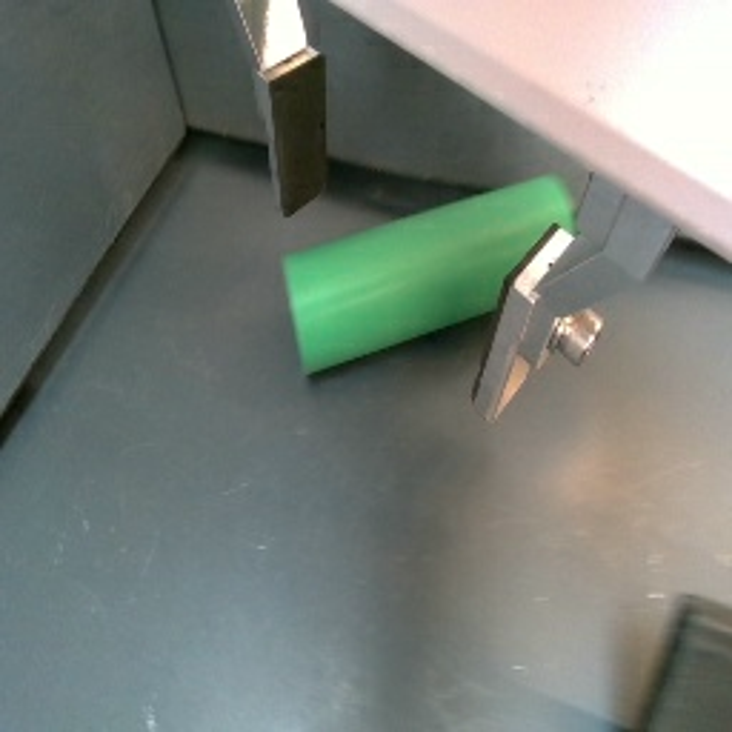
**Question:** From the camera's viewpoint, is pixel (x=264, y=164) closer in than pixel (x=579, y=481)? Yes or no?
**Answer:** no

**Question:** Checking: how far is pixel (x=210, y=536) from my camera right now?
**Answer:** approx. 5.5 inches

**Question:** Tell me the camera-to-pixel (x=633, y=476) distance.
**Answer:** approx. 5.7 inches

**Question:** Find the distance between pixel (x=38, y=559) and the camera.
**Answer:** approx. 5.5 inches

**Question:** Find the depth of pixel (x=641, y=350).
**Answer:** approx. 6.5 inches

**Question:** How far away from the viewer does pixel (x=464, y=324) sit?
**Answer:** approx. 6.8 inches

